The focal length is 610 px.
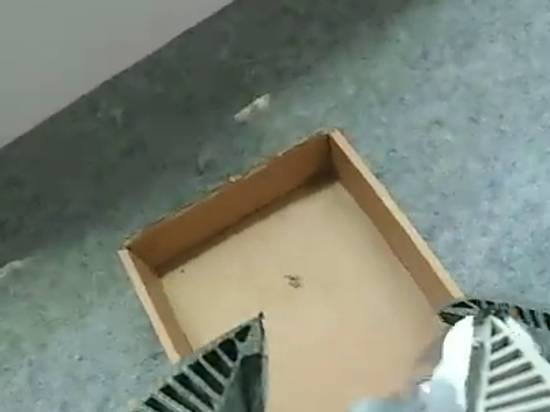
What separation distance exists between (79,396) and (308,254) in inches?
6.60

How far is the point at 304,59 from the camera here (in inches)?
18.20

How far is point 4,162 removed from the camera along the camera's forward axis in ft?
1.534

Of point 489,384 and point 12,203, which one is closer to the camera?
point 489,384

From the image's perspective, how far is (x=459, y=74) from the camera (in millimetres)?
433

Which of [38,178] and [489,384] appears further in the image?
[38,178]

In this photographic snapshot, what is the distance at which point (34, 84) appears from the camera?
457mm

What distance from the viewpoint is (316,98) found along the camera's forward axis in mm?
445

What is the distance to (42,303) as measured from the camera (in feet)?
1.342

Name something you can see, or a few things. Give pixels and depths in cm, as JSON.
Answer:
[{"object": "box", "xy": [294, 278], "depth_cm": 38.7}]

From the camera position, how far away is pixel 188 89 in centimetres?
46.9

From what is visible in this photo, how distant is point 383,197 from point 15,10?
26.5cm

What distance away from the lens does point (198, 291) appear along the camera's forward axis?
39.4 cm

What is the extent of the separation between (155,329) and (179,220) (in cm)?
7.1

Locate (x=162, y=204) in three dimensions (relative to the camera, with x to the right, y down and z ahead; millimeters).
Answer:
(-78, -1, 428)

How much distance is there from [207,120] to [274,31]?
8.9 centimetres

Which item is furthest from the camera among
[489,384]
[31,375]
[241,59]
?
[241,59]

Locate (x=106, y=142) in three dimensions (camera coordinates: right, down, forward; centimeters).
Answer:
(-12.4, -4.7, 46.0)
